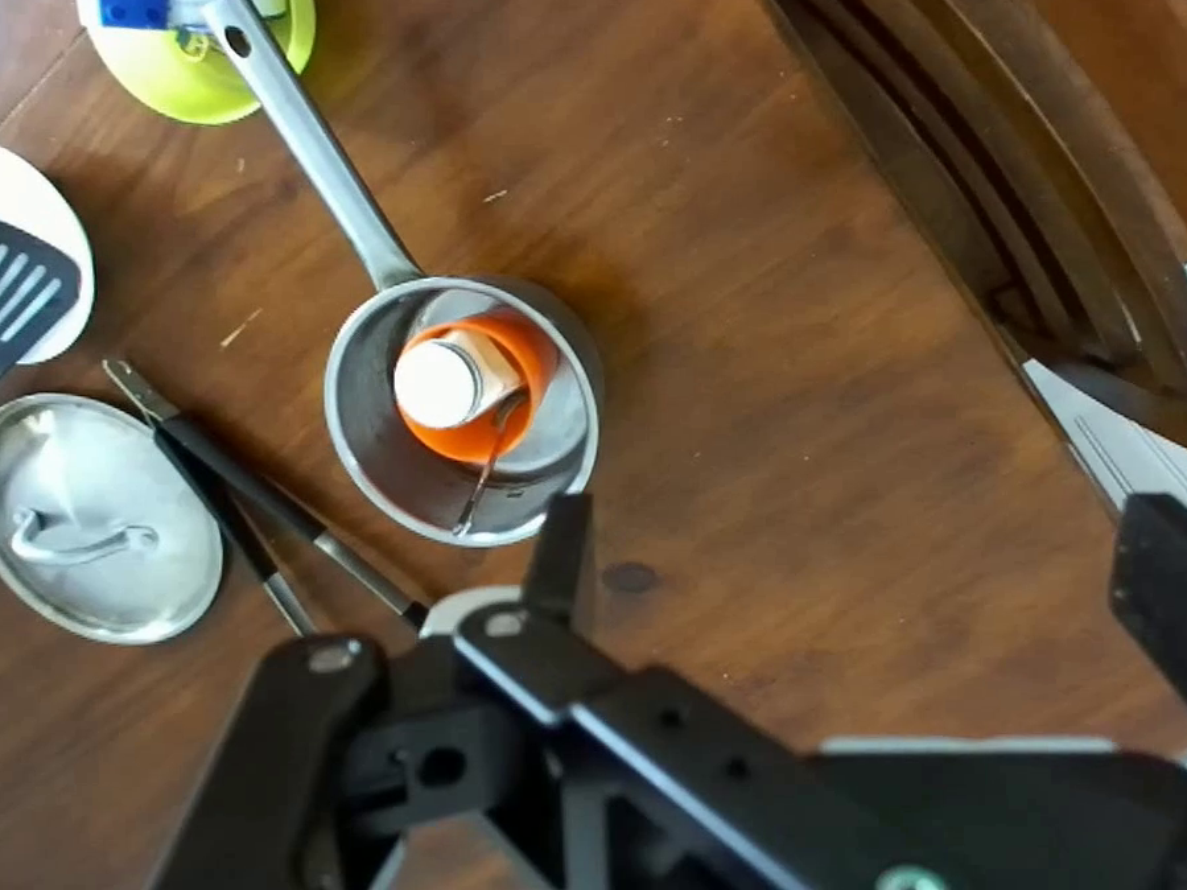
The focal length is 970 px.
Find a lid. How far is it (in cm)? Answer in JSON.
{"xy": [93, 586], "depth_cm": 70.3}
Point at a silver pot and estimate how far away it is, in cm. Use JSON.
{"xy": [374, 429], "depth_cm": 56.9}
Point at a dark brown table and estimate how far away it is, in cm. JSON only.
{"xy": [746, 403], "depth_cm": 58.4}
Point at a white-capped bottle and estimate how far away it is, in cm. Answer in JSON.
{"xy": [437, 387], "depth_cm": 48.0}
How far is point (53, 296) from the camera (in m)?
0.603
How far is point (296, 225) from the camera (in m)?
0.587
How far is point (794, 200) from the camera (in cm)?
53.9
